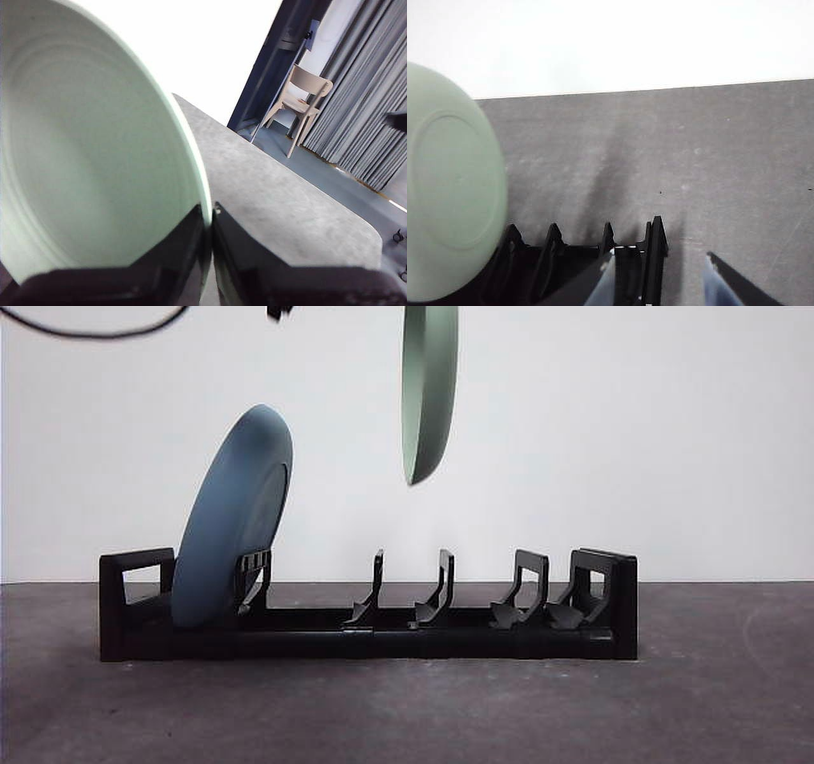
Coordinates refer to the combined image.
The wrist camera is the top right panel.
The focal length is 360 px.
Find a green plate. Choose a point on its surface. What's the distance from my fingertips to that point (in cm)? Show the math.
Where the fingertips would meet: at (659, 261), depth ≈ 13.4 cm
Green plate: at (445, 180), depth ≈ 30.4 cm
Forward = object depth - fingertip depth = 30.4 - 13.4 = 17.0 cm
Right of the fingertips ≈ -17.9 cm
Down from the fingertips ≈ -3.5 cm
Distance = √(forward² + right² + down²) = √(17.0² + (-17.9)² + (-3.5)²) = 24.9 cm
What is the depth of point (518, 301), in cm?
46.1
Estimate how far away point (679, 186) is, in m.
0.578
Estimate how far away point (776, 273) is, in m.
0.459
